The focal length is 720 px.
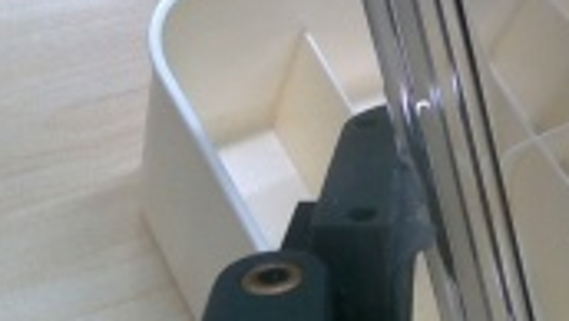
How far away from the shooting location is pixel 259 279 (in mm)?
75

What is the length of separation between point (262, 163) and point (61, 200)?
6.3 centimetres

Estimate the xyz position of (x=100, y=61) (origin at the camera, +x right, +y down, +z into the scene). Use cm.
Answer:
(-6.1, -3.5, 26.4)

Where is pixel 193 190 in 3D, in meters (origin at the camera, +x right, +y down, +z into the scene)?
(-0.021, 0.007, 0.185)

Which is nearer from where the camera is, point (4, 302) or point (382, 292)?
point (382, 292)

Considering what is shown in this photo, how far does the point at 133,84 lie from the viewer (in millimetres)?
262

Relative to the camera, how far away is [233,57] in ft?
0.732

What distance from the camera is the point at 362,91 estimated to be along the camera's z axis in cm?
27.6

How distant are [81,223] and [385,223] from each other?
16.9cm

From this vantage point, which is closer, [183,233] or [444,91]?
[444,91]

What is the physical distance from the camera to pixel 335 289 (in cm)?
7.9

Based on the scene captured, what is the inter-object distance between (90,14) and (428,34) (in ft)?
0.681

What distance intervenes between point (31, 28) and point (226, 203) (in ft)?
0.431

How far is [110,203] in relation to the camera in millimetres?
237

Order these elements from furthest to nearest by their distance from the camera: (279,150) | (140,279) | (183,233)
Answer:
(279,150)
(140,279)
(183,233)

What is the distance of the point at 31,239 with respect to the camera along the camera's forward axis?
0.740ft

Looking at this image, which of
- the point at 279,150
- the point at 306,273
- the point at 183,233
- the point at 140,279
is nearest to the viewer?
the point at 306,273

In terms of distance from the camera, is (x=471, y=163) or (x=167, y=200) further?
(x=167, y=200)

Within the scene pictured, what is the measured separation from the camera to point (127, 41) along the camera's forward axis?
0.270 metres

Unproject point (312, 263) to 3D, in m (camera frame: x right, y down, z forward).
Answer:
(0.003, 0.010, 0.075)

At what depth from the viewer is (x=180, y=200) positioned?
7.74 inches

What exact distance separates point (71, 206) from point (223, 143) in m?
0.051

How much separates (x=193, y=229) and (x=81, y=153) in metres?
0.065
